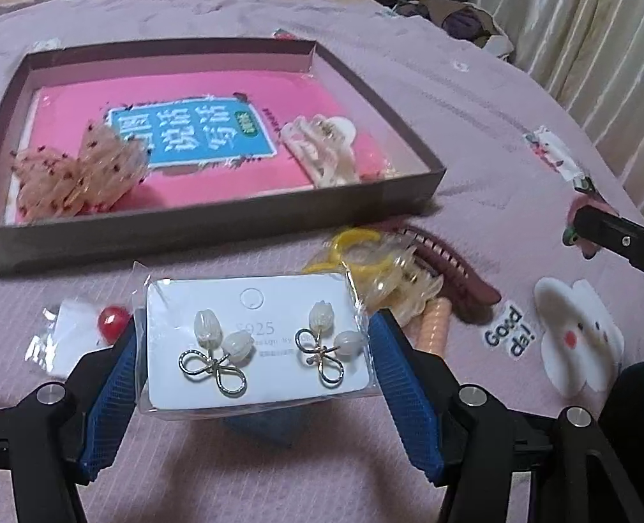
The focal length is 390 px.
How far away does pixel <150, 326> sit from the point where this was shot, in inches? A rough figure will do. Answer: I'd estimate 4 in.
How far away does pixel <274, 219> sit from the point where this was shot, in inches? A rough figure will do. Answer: I'd estimate 9 in.
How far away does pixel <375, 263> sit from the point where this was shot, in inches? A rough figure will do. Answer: I'd estimate 9 in.
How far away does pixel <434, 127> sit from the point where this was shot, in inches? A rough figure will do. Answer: I'd estimate 15 in.
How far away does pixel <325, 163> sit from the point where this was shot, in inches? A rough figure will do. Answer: I'd estimate 10 in.
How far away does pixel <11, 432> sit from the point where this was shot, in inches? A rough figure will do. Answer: I'd estimate 2 in.
